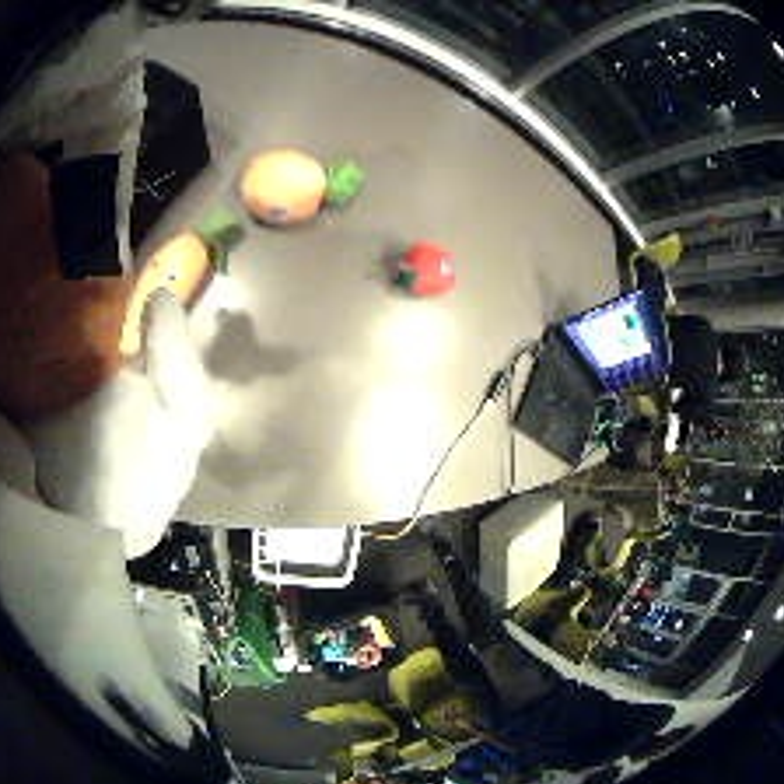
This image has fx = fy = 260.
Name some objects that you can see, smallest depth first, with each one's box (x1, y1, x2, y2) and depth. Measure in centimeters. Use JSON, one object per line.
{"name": "red strawberry", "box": [396, 242, 455, 298], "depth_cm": 34.8}
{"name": "laptop", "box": [514, 290, 668, 466], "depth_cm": 52.5}
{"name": "white chair", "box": [252, 525, 360, 588], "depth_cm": 77.2}

